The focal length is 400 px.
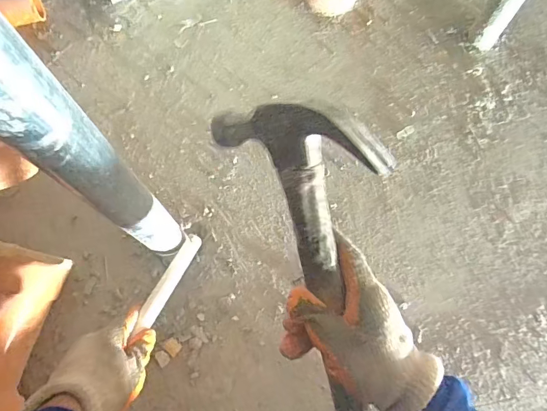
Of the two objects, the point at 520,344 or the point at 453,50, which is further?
the point at 453,50

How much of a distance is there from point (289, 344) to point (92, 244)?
39.1 centimetres

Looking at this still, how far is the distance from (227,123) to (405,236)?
40.7cm

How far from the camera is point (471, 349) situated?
561 mm

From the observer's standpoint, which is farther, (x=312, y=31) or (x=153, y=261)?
(x=312, y=31)

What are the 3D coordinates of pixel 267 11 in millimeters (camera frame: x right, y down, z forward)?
(-11, -351, 720)

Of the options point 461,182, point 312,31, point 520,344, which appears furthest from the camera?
point 312,31

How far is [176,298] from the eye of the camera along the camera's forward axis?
582mm

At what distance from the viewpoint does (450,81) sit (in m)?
0.681

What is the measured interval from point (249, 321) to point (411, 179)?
331 mm

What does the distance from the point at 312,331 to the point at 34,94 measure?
240 mm

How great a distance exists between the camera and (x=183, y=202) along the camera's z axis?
622mm

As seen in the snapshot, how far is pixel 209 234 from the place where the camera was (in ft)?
1.998

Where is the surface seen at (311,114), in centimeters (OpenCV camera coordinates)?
(2.6, -6.0, 26.3)

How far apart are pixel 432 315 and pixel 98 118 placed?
59.9 cm

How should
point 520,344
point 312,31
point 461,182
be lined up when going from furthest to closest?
point 312,31 → point 461,182 → point 520,344

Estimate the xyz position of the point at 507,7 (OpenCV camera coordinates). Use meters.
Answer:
(0.364, -0.307, 0.604)

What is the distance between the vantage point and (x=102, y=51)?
69.4cm

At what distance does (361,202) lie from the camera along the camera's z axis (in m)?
0.621

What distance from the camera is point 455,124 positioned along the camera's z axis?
0.663m

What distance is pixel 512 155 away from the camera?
0.647 metres

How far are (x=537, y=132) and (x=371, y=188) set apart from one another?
1.002ft
